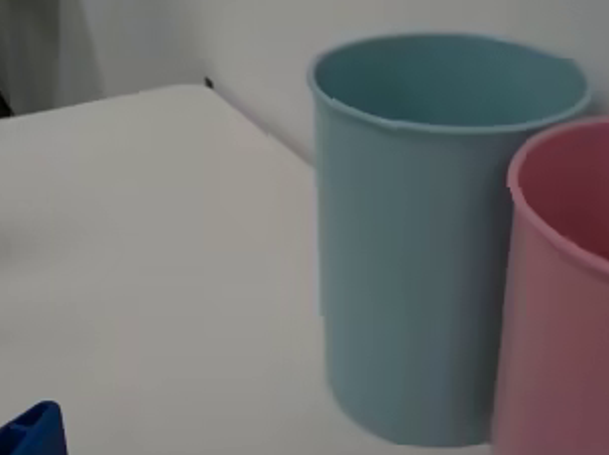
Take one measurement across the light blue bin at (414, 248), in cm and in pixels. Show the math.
True size ≈ 26.6 cm
Opposite edges: (452, 35), (452, 447)
Size in the image = 447 − 35 = 412 px
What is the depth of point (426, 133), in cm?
38.9
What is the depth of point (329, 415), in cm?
52.2
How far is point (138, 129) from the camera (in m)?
0.92
